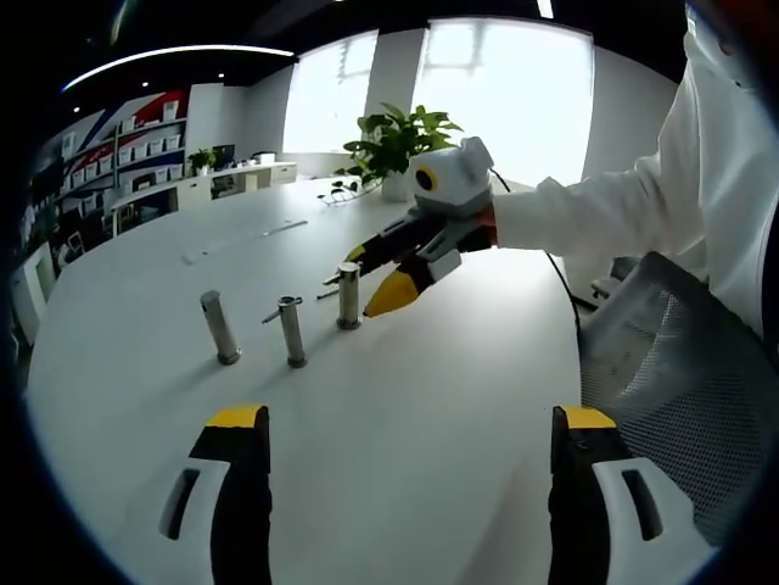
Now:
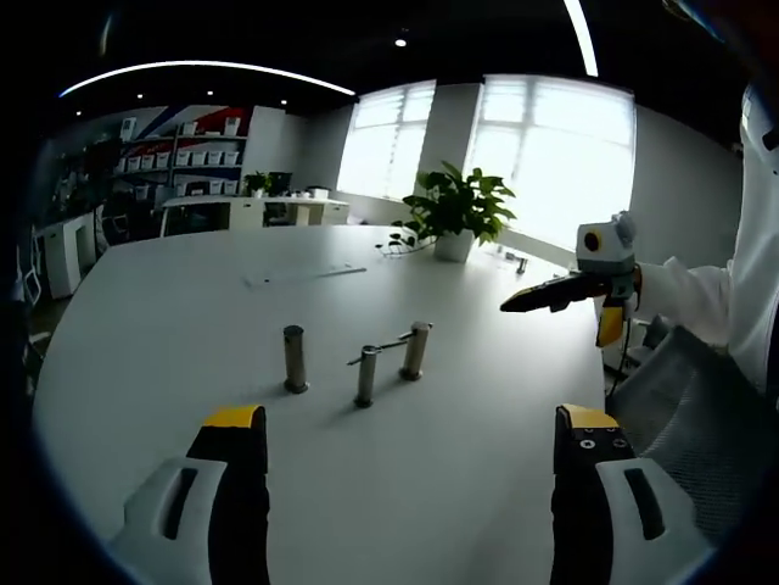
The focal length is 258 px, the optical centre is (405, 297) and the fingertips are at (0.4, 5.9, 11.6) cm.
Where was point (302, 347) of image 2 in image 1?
[222, 313]
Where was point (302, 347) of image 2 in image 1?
[223, 313]
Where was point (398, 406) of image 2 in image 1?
[336, 359]
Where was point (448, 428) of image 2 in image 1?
[394, 379]
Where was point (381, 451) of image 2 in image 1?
[318, 416]
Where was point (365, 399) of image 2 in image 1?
[298, 357]
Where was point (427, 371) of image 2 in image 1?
[368, 317]
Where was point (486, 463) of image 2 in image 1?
[442, 418]
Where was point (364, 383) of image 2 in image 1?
[291, 339]
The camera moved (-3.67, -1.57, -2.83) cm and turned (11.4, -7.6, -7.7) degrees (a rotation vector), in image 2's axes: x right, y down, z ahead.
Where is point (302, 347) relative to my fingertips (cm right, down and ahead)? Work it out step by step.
Match in image 1: (222, 313)
Lens distortion: too large to triangulate
Depth by eye ≈ 21.5 cm
Right of the camera ≈ -9.3 cm
Down from the camera ≈ 4.5 cm
Offset = (right, down, depth) - fingertips = (-9.3, 4.5, 21.5) - (0.4, 5.9, 11.6) = (-9.7, -1.4, 9.9) cm
Between the fingers? no
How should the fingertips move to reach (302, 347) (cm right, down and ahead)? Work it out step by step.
Match in image 1: (223, 313)
Lens distortion: too large to triangulate
Depth by eye ≈ 21.7 cm
Right of the camera ≈ -9.3 cm
Down from the camera ≈ 4.5 cm
Offset = (right, down, depth) - fingertips = (-9.3, 4.5, 21.7) - (0.4, 5.9, 11.6) = (-9.7, -1.4, 10.1) cm
Between the fingers? no
